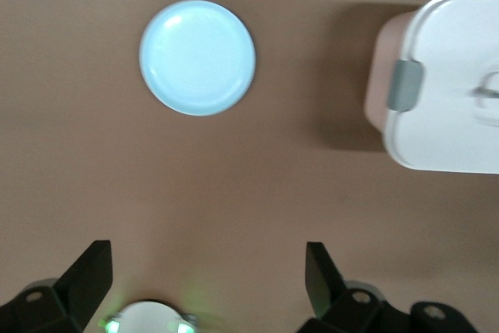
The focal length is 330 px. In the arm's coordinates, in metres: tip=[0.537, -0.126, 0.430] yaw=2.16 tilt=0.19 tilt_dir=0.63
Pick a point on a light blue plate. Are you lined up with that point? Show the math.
Light blue plate: pixel (197, 50)
Going straight down, the gripper lands at: (220, 103)
Gap right in the image ≈ -0.037 m
Gap up in the image ≈ 0.090 m
Image right, in the arm's axes = (cos(yaw), sin(yaw)) = (cos(2.16), sin(2.16)) = (-0.556, 0.831)
Image up, in the arm's axes = (-sin(yaw), cos(yaw)) = (-0.831, -0.556)
Move = gap right × image right + gap up × image up = -0.037 × (-0.556, 0.831) + 0.090 × (-0.831, -0.556) = (-0.054, -0.081) m
New position = tip + move = (0.537, -0.126) + (-0.054, -0.081) = (0.483, -0.207) m
Length of the move = √((-0.054)² + (-0.081)²) = 0.097 m
Lined up (within 0.02 m)? 0.097 ≥ 0.02, so no
